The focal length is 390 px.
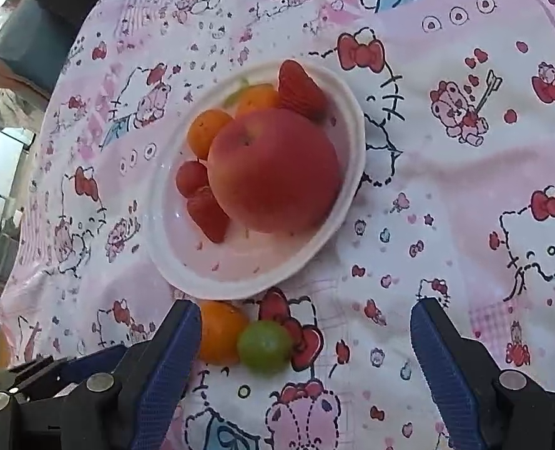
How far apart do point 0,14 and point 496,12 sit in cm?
109.3

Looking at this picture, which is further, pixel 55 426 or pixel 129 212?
pixel 129 212

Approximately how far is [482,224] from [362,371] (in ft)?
0.335

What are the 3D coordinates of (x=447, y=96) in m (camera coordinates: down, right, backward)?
(-0.082, 0.108, -0.220)

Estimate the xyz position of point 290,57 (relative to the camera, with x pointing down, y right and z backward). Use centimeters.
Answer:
(-14.5, 1.0, -31.1)

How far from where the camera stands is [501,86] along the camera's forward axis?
197 millimetres

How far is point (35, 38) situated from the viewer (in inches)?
20.45

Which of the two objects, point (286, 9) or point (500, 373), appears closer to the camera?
point (500, 373)

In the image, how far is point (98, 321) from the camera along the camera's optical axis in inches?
12.49

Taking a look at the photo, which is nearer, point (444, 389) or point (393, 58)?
point (444, 389)

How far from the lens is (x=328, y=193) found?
23.2cm

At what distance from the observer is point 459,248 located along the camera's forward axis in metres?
0.188

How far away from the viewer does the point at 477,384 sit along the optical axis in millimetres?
72

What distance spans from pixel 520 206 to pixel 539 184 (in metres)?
0.017

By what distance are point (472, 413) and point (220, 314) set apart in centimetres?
18.9

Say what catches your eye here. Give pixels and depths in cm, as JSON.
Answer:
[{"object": "plate", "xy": [353, 129], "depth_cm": 24.5}]

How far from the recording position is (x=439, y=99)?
224 mm

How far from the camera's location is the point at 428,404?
16.4 cm
